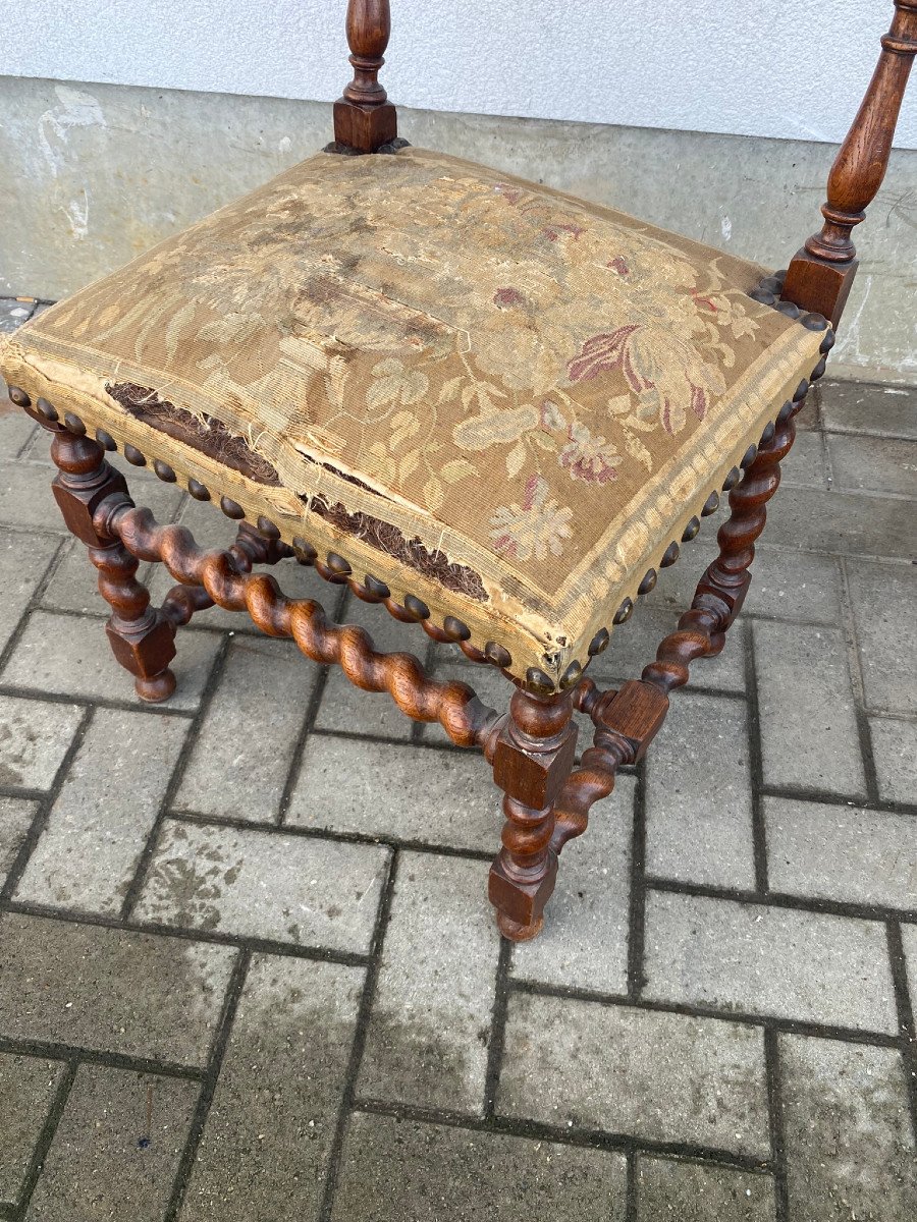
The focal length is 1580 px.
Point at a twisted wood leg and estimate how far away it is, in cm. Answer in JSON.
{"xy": [112, 563], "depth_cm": 131.1}
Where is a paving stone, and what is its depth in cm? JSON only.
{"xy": [635, 1074], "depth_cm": 118.7}
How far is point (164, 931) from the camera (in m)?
1.261
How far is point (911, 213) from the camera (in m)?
1.656
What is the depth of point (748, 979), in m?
1.239
